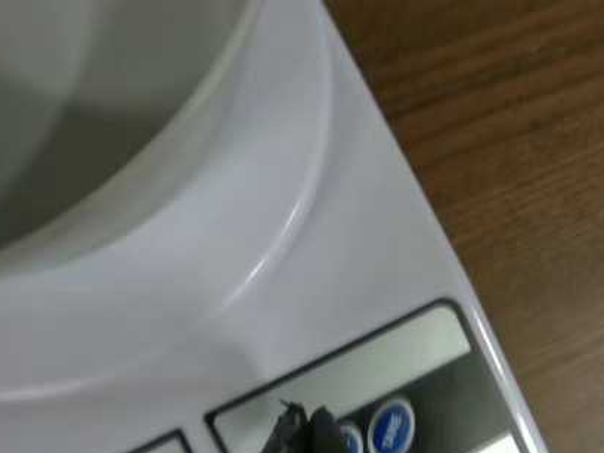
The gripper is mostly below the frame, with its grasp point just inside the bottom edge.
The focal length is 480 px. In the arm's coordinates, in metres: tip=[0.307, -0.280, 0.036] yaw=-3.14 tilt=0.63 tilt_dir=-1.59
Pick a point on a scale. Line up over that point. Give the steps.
Scale: at (90, 425)
Spot straight below the gripper: (310, 410)
Offset right in the picture ~ -0.052 m
Offset up in the picture ~ -0.001 m
Picture right, in the arm's axes = (cos(yaw), sin(yaw)) = (cos(-3.14), sin(-3.14)) = (-1.000, -0.002)
Picture up, in the arm's axes = (-sin(yaw), cos(yaw)) = (0.002, -1.000)
Move = offset right * picture right + offset up * picture up = -0.052 * (-1.000, -0.002) + (-0.001) * (0.002, -1.000) = (0.052, 0.001) m
Target = tip + move = (0.307, -0.280) + (0.052, 0.001) = (0.359, -0.279) m
Length of the move = sqrt(0.052**2 + 0.001**2) = 0.052 m
Lined up already (within 0.02 m)? 0.052 >= 0.02, so no
